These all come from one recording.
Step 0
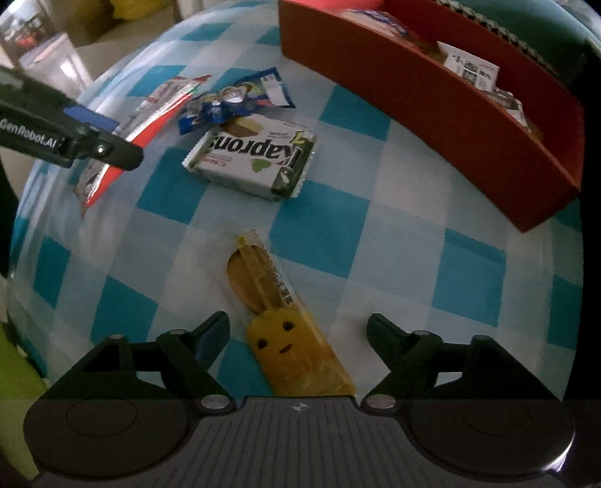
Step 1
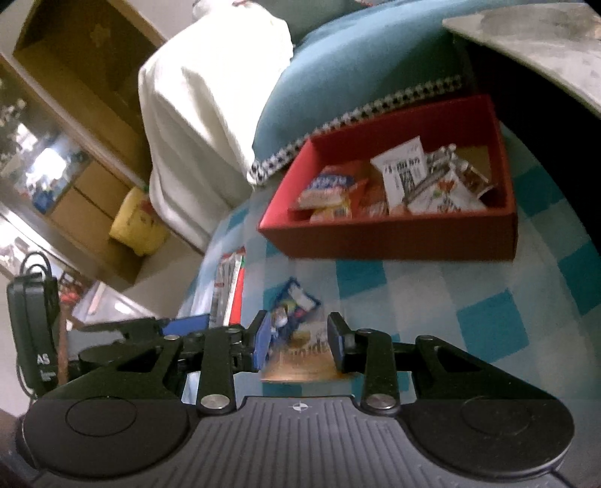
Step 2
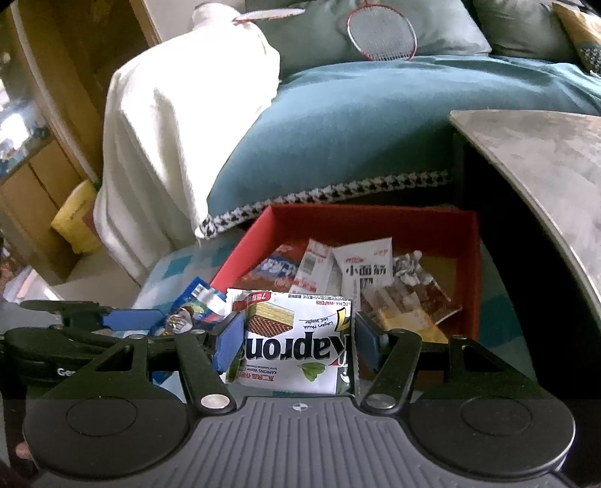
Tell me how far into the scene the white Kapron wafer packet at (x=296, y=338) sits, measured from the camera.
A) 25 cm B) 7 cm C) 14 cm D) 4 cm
C)
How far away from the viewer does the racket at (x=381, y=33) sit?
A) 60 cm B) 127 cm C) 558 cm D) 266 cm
A)
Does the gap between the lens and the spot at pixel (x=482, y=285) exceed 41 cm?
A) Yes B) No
B)
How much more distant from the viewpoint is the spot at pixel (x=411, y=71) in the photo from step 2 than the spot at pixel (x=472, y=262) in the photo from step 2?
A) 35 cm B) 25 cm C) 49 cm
B)
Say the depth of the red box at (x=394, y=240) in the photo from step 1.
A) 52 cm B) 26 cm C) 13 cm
B)
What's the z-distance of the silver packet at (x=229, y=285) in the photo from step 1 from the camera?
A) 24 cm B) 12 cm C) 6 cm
A)
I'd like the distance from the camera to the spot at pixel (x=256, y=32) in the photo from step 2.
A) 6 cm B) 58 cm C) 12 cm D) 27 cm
B)
